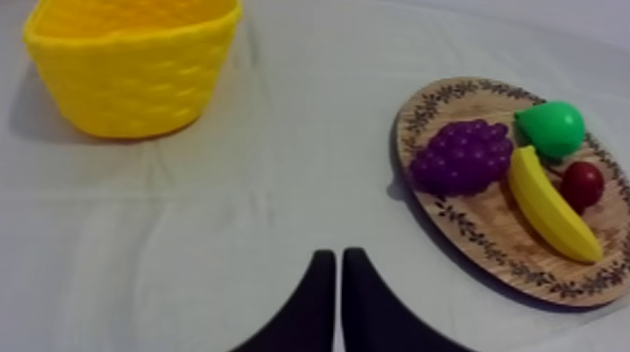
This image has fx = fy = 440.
how far between the surface at [489, 295] and the surface at [206, 169] -> ~26.7 cm
Can you tell how far the surface at [206, 169] is from the camera? -> Somewhere near 38.0 cm.
At what distance from the camera does the surface at [123, 98] appear? -> The camera is 33.7 cm from the surface at [123, 98].
Pick the nearer of the surface at [270, 173] and the surface at [611, 164]. -> The surface at [270, 173] is in front.
Need to know if the surface at [356, 157] is further from the camera than the surface at [489, 295]. Yes or no? -> Yes.
